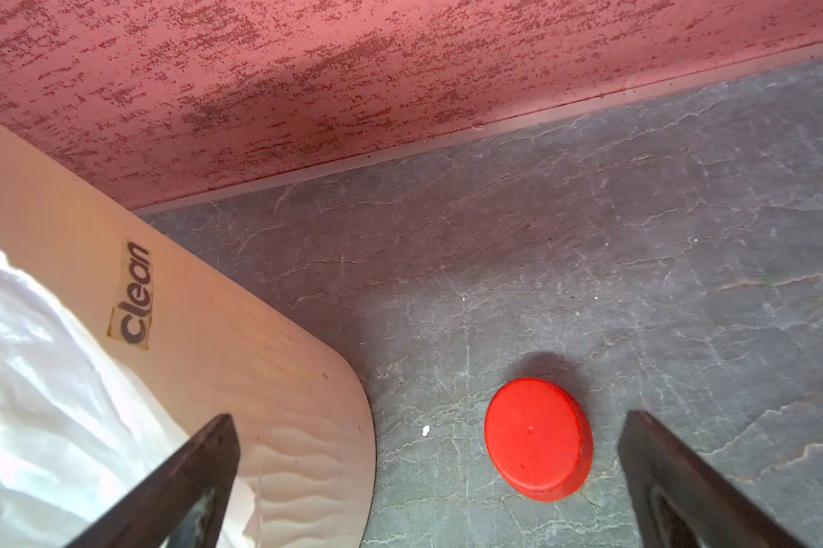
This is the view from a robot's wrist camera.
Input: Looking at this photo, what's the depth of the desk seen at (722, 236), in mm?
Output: Roughly 301 millimetres.
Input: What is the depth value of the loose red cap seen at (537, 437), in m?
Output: About 0.258 metres from the camera.
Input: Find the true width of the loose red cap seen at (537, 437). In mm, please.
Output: 67 millimetres
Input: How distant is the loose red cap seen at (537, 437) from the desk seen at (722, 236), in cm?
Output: Roughly 20.0 centimetres.
